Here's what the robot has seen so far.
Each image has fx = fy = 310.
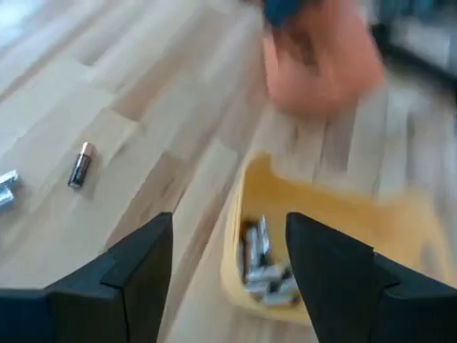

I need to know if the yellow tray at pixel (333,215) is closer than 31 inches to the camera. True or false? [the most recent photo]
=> True.
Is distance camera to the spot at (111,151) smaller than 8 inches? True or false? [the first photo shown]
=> False.
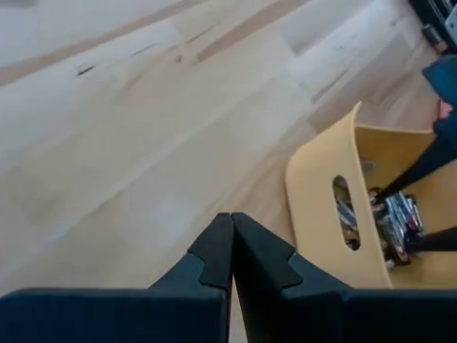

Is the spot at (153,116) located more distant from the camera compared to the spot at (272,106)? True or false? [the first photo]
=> False.
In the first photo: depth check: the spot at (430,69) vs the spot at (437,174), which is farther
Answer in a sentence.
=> Checking the spot at (430,69) against the spot at (437,174), the farther from the camera turns out to be the spot at (430,69).
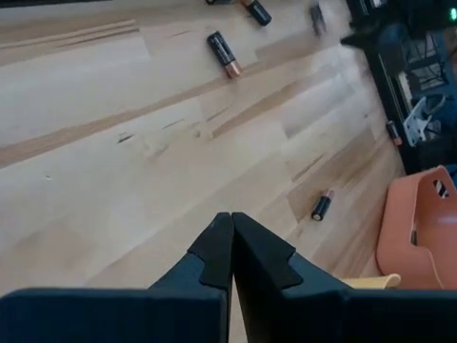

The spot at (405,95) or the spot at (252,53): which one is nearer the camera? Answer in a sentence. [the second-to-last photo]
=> Of the spot at (405,95) and the spot at (252,53), the camera is closer to the spot at (252,53).
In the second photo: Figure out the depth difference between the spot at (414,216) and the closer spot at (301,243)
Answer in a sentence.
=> From the camera, the spot at (414,216) is more distant than the spot at (301,243) by 3.0 inches.
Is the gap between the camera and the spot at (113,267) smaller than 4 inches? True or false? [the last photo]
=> False.
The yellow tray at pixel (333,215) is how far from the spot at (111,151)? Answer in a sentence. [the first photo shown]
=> A straight line from the spot at (111,151) to the yellow tray at pixel (333,215) would be 10.4 inches long.
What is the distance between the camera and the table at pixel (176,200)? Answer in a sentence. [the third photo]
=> The table at pixel (176,200) is at a depth of 10.2 inches.
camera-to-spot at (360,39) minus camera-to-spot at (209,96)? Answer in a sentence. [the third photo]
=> The difference in camera distance, the spot at (360,39) minus the spot at (209,96), is 5.7 inches.
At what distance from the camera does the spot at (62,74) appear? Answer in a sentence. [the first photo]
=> The distance between the lens and the spot at (62,74) is 14.1 inches.
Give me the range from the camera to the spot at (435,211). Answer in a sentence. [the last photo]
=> From where the picture was taken, the spot at (435,211) is about 22.9 inches away.
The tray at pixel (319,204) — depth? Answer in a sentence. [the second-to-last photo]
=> The tray at pixel (319,204) has a depth from the camera of 9.1 inches.
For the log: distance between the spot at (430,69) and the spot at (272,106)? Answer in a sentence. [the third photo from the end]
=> The straight-line distance between the spot at (430,69) and the spot at (272,106) is 14.6 inches.
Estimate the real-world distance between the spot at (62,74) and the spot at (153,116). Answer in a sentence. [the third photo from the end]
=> The spot at (62,74) and the spot at (153,116) are 4.8 inches apart.
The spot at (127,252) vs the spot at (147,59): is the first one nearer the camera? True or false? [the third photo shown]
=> True.
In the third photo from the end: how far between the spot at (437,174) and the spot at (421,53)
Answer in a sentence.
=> Measured in 3D, the distance from the spot at (437,174) to the spot at (421,53) is 11.1 inches.
